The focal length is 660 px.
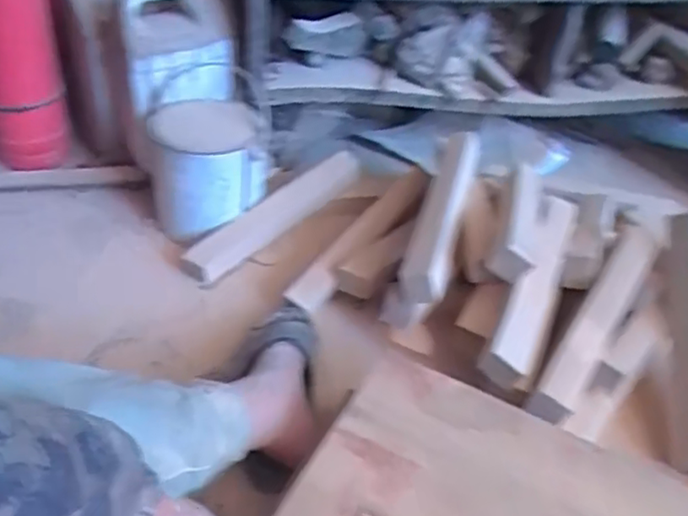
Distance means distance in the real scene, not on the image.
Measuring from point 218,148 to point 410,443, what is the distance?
52.5 centimetres

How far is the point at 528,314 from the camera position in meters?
0.788

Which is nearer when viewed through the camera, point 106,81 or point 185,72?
point 185,72

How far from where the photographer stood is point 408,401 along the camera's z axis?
72.2 cm

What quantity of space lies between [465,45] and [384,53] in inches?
5.61

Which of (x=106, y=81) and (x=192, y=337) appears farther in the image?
(x=106, y=81)

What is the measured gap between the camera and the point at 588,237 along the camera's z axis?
0.968 meters

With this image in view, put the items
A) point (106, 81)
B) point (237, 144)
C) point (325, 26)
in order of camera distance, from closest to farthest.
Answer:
point (237, 144)
point (325, 26)
point (106, 81)

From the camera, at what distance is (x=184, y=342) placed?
90.3 centimetres

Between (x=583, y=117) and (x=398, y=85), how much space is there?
1.207ft

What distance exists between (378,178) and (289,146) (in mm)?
183

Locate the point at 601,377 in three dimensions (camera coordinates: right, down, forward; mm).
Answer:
(308, 143, 809)

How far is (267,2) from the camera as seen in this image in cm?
98.0

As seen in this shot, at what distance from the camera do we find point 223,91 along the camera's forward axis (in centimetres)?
106.6

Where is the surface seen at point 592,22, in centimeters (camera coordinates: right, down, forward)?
(41.7, -39.7, 112.7)

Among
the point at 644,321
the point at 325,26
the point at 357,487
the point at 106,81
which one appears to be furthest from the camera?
the point at 106,81

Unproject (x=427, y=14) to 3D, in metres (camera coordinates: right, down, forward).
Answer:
(0.137, -0.401, 1.090)

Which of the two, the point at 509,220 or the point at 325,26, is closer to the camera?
the point at 509,220

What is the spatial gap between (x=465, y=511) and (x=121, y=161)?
935 millimetres

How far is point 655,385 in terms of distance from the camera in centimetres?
91.8

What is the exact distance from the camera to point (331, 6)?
1027 mm

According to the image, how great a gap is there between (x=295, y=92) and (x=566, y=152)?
1.814 feet

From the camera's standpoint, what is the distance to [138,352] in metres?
0.894
